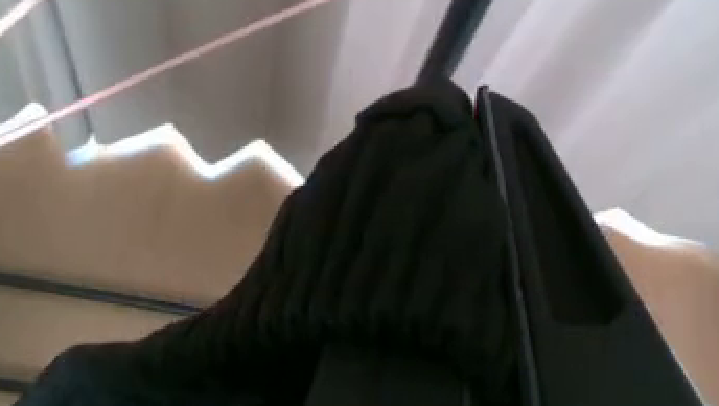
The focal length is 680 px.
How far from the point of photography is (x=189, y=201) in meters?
1.324

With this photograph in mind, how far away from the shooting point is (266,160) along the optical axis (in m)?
1.382

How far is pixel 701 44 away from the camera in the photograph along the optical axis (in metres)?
0.887

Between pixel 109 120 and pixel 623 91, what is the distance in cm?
87.8

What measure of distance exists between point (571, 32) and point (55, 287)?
3.086 feet

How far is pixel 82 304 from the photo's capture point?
3.966 feet

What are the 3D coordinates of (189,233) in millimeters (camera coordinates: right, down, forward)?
(-310, 53, 1296)

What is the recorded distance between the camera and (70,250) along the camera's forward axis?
1.243 meters

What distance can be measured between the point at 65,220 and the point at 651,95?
102.7cm

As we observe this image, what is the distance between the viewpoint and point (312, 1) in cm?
92.3

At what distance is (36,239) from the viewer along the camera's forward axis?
1239 millimetres

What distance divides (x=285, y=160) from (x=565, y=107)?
559 millimetres

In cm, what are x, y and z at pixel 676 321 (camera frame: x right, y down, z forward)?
(67.9, 25.1, 141.6)

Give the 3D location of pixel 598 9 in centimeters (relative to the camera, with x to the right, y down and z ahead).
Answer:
(32.3, -25.9, 86.6)

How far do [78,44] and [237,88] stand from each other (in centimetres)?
25.3

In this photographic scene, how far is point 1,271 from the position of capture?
1.203m

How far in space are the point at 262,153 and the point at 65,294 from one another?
0.432 meters

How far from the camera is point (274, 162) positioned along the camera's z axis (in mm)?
1380
